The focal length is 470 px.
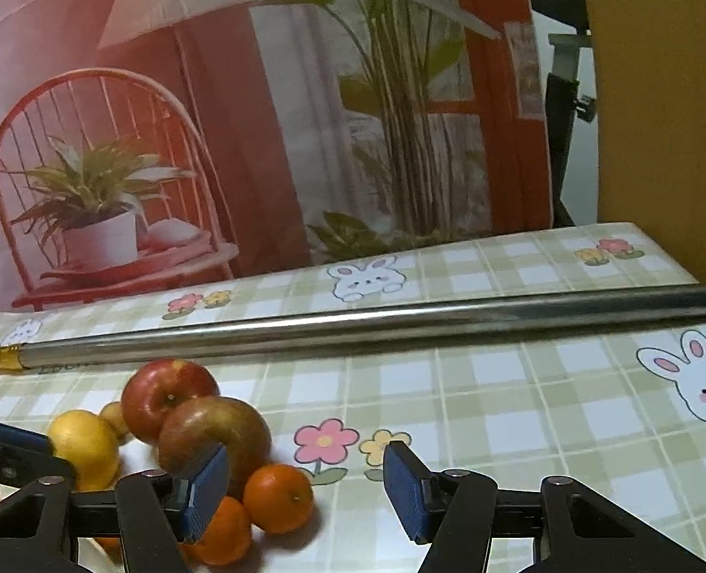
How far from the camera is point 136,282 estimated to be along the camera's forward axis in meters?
0.73

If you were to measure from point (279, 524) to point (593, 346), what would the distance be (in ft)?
0.82

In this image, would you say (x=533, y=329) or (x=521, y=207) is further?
(x=521, y=207)

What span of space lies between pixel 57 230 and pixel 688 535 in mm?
870

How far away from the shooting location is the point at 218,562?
0.20 m

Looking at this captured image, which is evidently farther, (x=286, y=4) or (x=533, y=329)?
(x=286, y=4)

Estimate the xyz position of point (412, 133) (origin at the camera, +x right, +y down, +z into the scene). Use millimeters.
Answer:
(87, -219, 644)

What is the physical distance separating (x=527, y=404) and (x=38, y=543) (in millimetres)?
280

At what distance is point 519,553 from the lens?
18.7cm

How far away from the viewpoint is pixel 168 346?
381 millimetres

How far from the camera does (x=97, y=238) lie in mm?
691

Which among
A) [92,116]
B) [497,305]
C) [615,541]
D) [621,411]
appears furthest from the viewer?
[92,116]

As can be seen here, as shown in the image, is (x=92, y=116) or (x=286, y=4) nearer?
(x=286, y=4)

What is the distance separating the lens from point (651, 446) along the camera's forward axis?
226 millimetres

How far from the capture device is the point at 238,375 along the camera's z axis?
0.36m

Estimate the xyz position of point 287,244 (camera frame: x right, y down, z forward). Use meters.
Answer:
(-0.100, -0.066, 0.725)

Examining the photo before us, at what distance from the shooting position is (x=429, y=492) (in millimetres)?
95

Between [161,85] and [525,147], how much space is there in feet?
1.75

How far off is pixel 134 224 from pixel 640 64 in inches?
28.80

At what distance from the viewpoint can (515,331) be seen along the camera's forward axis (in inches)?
13.63

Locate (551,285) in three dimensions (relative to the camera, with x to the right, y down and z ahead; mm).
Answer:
(179, -4, 397)

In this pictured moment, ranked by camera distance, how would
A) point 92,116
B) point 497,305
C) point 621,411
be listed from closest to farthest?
1. point 621,411
2. point 497,305
3. point 92,116

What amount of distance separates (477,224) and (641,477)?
53.3cm
